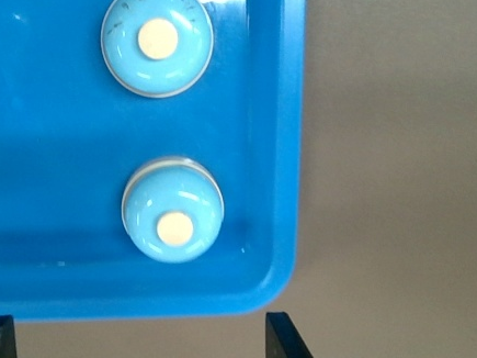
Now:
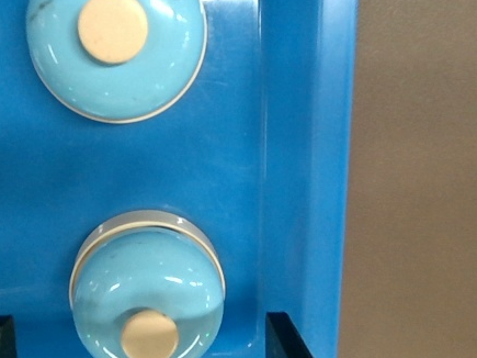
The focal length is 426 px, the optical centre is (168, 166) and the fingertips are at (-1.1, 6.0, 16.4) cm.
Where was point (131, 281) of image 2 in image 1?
[164, 195]
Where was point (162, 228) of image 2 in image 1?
[183, 166]
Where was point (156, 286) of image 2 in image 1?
[179, 198]
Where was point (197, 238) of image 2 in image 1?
[206, 173]
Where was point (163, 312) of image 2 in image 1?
[184, 213]
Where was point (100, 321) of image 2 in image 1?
[143, 218]
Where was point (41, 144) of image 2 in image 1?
[104, 111]
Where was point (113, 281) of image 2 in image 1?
[153, 195]
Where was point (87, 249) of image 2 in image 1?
[135, 178]
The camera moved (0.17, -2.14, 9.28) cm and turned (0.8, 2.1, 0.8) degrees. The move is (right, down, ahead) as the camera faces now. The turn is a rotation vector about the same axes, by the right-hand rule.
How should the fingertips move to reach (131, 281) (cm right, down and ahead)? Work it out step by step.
Match in image 1: (164, 195)
Lens distortion: small
Without the rotation = (164, 195) rotated by (-0.8, -2.1, -0.8) degrees = (149, 201)
Shift in y = 201 - 281 = -80 px
Pixels from centre = 201 - 166 = 35 px
Depth = (focal length * move down - pixels from centre * move ahead) / shift = (426 * (-2.14) - 35 * 9.28) / (-80) = (-911.64 - 324.8) / (-80) = -1236.44 / (-80) = 15.5 cm
Right of the camera = (x - centre x) * depth / focal length = (131 - 168) * 15.5 / 426 = -1.3 cm
Down from the camera = (y - centre y) * depth / focal length = (281 - 166) * 15.5 / 426 = 4.2 cm
Offset = (right, down, depth) - fingertips = (-1.3, 4.2, 15.5) - (-1.1, 6.0, 16.4) = (-0.2, -1.8, -0.9) cm
Between the fingers? no
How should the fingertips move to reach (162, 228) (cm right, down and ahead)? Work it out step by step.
Match in image 1: (183, 166)
Lens distortion: small
Without the rotation = (183, 166) rotated by (-0.8, -2.1, -0.8) degrees = (167, 172)
Shift in y = 172 - 228 = -56 px
Pixels from centre = 172 - 166 = 6 px
Depth = (focal length * move down - pixels from centre * move ahead) / shift = (426 * (-2.14) - 6 * 9.28) / (-56) = (-911.64 - 55.68) / (-56) = -967.32 / (-56) = 17.3 cm
Right of the camera = (x - centre x) * depth / focal length = (162 - 168) * 17.3 / 426 = -0.2 cm
Down from the camera = (y - centre y) * depth / focal length = (228 - 166) * 17.3 / 426 = 2.5 cm
Offset = (right, down, depth) - fingertips = (-0.2, 2.5, 17.3) - (-1.1, 6.0, 16.4) = (0.9, -3.5, 0.9) cm
Between the fingers? no
